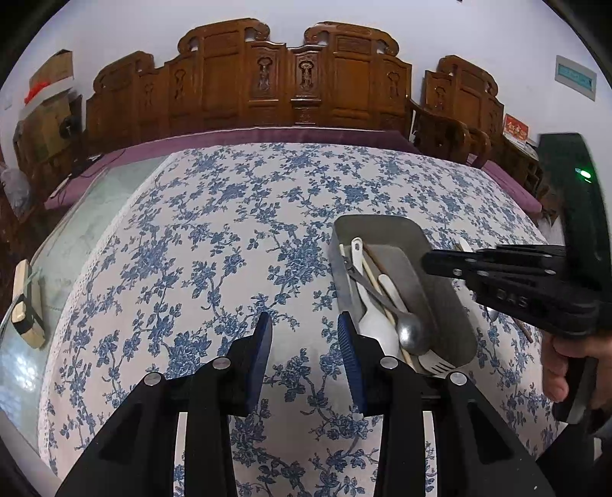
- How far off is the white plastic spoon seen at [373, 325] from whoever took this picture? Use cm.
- 21.9 centimeters
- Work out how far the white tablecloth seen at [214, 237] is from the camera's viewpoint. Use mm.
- 330 millimeters
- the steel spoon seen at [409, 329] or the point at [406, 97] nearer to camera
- The steel spoon seen at [409, 329]
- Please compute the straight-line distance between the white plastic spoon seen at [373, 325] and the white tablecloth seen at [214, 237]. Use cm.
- 25.0 centimeters
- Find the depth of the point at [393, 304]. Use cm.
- 26.2 centimeters
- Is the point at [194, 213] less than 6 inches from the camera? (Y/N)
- N
